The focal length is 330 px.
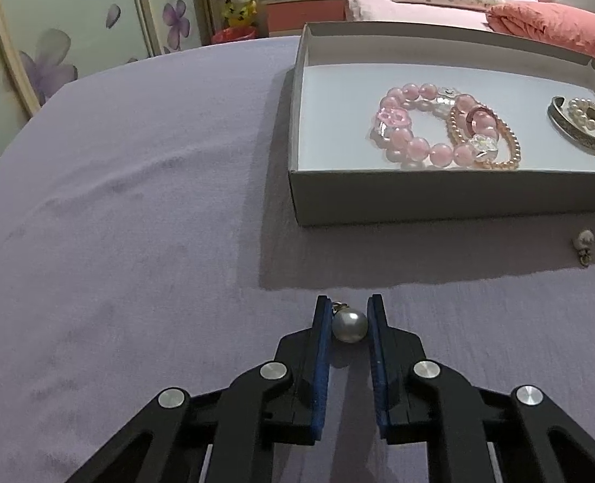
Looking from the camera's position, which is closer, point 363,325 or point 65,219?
point 363,325

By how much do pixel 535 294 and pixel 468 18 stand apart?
5.313 feet

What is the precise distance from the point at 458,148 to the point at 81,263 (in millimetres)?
216

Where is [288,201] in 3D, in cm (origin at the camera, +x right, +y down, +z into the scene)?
(-0.5, -2.0, 16.7)

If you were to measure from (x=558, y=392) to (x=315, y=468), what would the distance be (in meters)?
0.097

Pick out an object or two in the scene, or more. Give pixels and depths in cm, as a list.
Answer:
- pearl earring (349, 324): 11.6 cm
- silver cuff (576, 131): 17.2 cm
- purple cloth (107, 223): 17.3 cm
- grey tray (486, 200): 13.3 cm

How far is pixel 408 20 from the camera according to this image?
1.119 metres

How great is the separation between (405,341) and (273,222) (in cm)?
9.1

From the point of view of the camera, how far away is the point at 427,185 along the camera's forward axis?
12.8 centimetres

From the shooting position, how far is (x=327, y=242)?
149 millimetres

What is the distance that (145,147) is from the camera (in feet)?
0.696

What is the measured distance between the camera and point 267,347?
12.4cm

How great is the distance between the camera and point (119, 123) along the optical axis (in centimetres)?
24.2

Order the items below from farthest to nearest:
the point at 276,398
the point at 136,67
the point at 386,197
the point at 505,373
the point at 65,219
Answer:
1. the point at 136,67
2. the point at 65,219
3. the point at 386,197
4. the point at 505,373
5. the point at 276,398

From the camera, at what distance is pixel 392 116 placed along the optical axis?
18.5cm

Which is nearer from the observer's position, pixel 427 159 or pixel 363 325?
pixel 363 325

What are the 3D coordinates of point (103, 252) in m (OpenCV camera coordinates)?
(-0.106, 0.007, 0.160)

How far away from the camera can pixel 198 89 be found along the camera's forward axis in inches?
10.04
